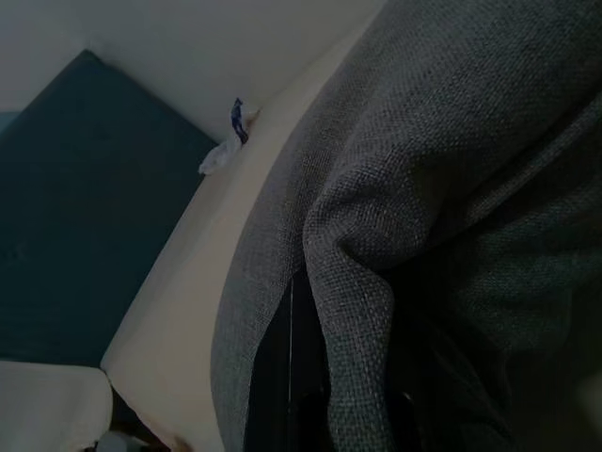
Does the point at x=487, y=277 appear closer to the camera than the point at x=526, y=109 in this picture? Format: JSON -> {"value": false}
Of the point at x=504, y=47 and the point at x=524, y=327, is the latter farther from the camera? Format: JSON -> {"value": true}
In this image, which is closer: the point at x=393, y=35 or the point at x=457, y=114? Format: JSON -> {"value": "point at x=457, y=114"}
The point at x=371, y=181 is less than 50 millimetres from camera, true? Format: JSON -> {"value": false}
